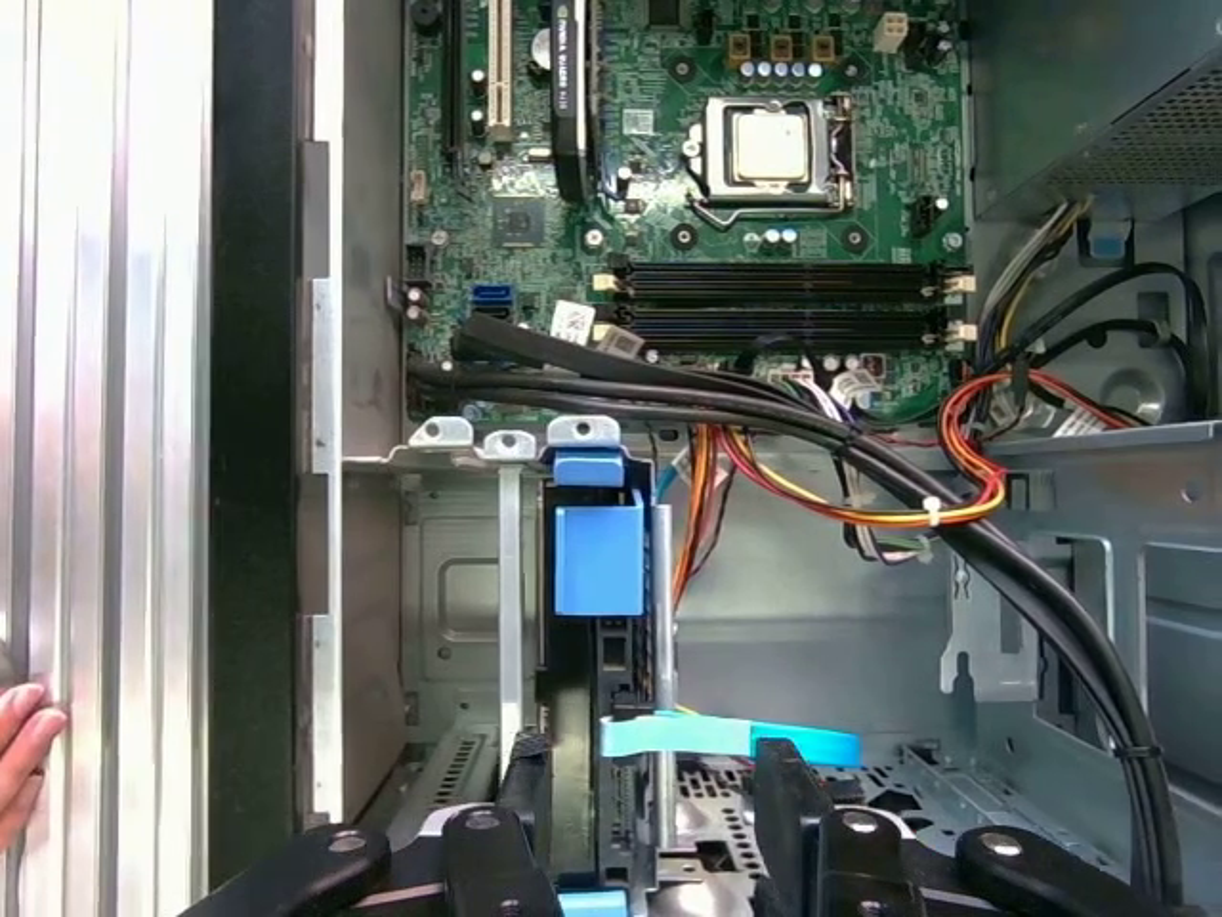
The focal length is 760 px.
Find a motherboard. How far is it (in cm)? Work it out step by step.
Position in the image: (694, 182)
Endpoints: (405, 207), (965, 207)
Span in pixels = 965 − 405 = 560 px
Physical span ≈ 24.5 cm
Distance from the camera = focal length × physical span ÷ span in pixels = 760 × 24.5 ÷ 560 = 33.2 cm
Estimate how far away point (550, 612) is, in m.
0.18
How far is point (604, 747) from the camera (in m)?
0.17
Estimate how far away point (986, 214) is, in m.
0.34
